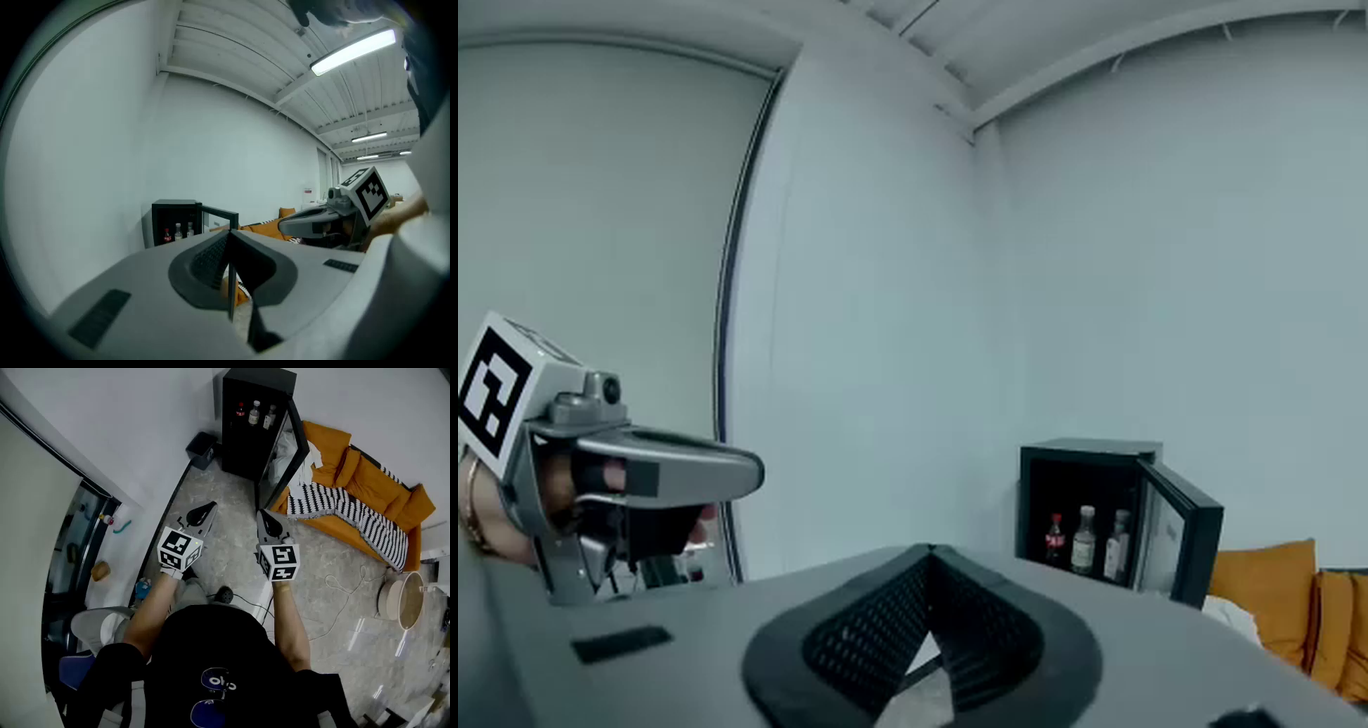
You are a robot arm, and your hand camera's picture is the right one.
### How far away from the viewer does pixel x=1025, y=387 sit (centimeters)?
119.3 cm

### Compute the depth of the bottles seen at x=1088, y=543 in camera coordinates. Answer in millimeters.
662 mm

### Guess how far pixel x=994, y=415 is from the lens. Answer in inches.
48.9 in

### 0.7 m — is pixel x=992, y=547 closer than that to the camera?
no

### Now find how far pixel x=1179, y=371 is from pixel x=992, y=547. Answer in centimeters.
104.4 cm

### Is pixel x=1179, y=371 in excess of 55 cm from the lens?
yes

